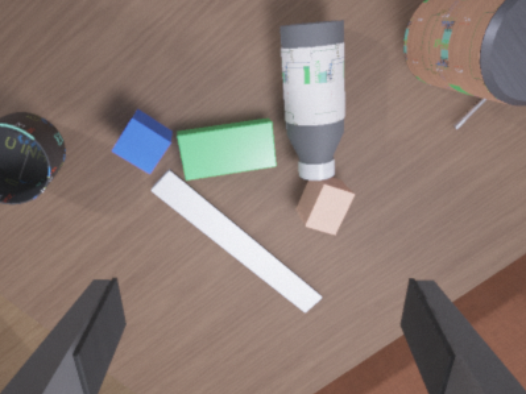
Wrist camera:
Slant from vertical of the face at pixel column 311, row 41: 74°
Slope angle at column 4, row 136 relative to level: 0°
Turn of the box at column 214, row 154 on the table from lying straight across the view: 6°
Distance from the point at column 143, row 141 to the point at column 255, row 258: 16 cm
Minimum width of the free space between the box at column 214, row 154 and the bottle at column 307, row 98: 1 cm
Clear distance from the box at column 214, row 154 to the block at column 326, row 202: 4 cm
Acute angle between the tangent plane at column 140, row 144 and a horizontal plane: 0°
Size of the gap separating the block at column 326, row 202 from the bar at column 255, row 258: 5 cm
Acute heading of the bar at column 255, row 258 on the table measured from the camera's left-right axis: 46°
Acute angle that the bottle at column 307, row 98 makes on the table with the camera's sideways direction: 85°
